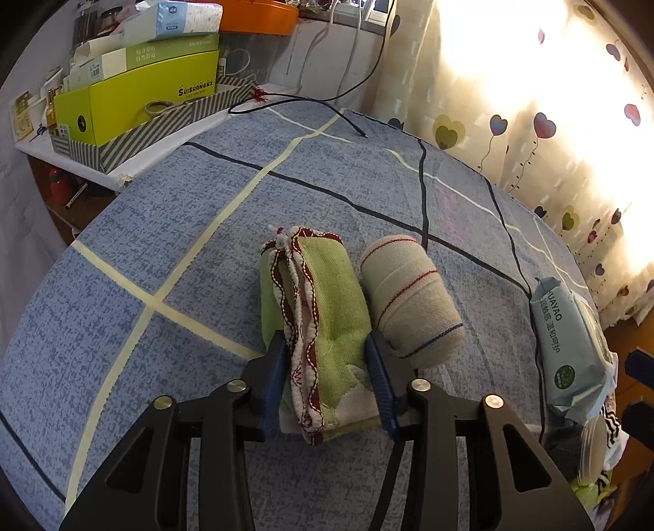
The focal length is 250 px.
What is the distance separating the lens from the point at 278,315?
0.120 meters

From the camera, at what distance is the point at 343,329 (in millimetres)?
119

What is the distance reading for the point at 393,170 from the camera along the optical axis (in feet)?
0.966

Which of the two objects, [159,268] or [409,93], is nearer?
[159,268]

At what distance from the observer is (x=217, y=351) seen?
0.401 feet

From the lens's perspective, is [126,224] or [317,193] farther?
[317,193]

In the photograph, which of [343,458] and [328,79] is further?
[328,79]

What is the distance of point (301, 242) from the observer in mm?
137

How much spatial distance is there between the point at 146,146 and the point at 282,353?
0.299 metres

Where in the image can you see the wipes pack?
(568, 343)

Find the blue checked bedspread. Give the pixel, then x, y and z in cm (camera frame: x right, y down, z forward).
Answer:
(163, 244), at (-11.3, -2.1, 14.9)

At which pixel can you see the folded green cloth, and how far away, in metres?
[322,310], 0.119 metres

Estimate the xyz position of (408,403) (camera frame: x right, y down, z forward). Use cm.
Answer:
(2.7, 4.2, 7.1)

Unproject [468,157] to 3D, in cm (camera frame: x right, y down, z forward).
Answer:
(30.1, -24.6, 42.3)

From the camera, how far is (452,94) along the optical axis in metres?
0.356

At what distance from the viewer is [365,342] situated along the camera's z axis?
0.372 feet

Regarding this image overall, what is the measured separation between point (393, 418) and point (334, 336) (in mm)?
53

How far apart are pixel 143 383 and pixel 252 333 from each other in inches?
2.78

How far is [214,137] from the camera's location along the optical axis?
0.783ft

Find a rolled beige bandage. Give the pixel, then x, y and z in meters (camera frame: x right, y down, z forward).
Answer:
(408, 294), at (0.045, 0.011, 0.129)

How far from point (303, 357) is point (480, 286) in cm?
19.7
